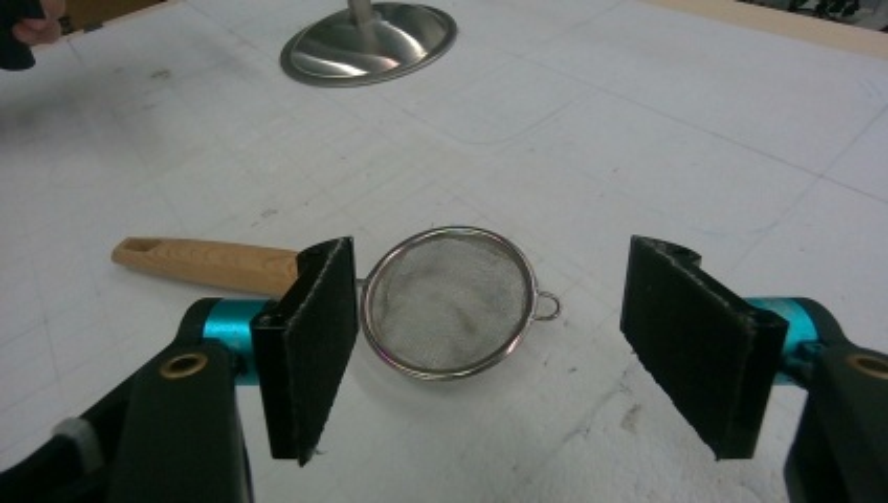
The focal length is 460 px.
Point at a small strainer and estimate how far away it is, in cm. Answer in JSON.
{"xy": [451, 294], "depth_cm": 19.0}
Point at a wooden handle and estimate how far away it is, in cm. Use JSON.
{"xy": [233, 267], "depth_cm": 19.6}
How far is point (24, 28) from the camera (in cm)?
31.4
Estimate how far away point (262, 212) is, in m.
0.246
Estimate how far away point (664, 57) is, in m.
0.308
